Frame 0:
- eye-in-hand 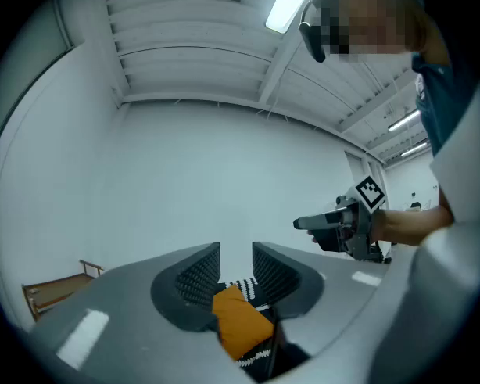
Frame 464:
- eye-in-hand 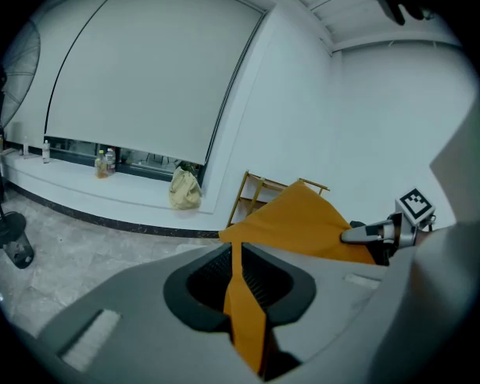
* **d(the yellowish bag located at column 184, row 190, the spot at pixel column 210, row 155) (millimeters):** 371
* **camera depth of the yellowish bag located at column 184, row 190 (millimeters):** 686
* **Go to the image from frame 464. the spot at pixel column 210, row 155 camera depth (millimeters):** 901
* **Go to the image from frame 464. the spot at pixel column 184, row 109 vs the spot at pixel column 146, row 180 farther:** spot at pixel column 146, row 180
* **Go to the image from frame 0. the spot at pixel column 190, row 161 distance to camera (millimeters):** 1146
